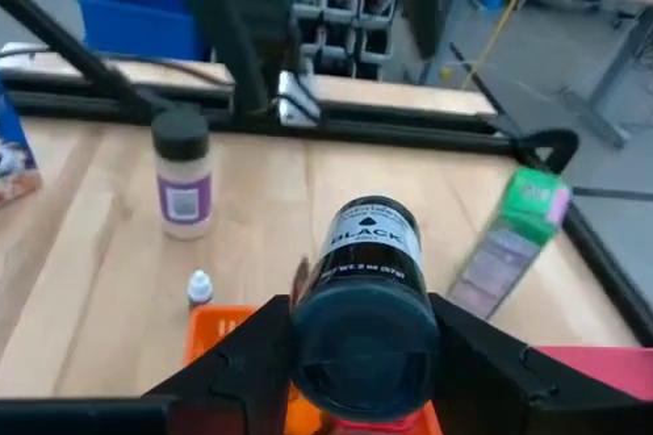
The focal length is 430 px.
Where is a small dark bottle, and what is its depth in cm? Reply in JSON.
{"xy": [368, 335], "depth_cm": 8.9}
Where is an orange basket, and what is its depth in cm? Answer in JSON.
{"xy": [217, 320], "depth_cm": 29.2}
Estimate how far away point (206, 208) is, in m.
0.39
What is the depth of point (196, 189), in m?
0.36
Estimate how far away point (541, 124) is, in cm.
246.0
